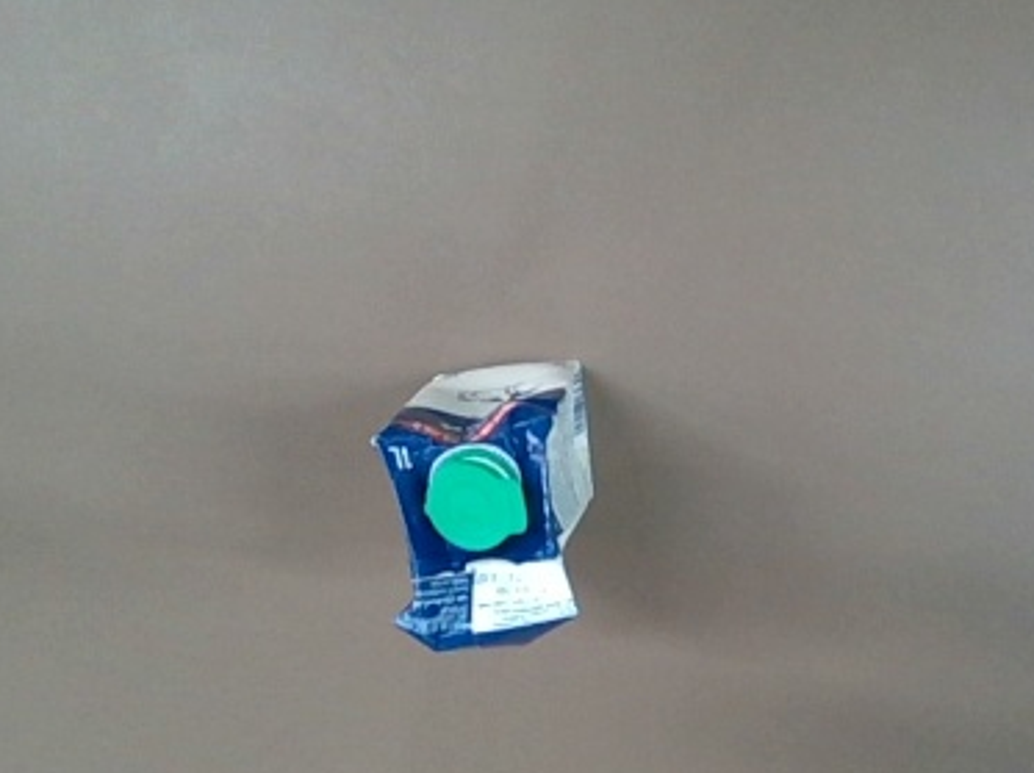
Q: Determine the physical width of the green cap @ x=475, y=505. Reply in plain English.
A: From the image, the width of the green cap @ x=475, y=505 is estimated at 1.2 inches.
